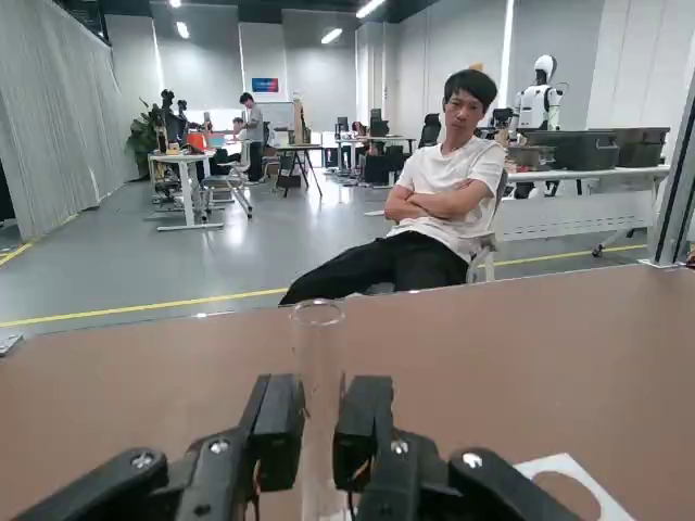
the person at (451, 202) camera depth: 1.55 metres.
the spot at pixel (346, 185) depth estimate: 7.03 metres.
Euclidean distance the person at (451, 202) to the spot at pixel (62, 203): 4.85 metres.
the spot at pixel (62, 203)/the spot at pixel (47, 263) closer to camera: The spot at pixel (47, 263).
depth of the spot at pixel (348, 24): 6.69 metres.
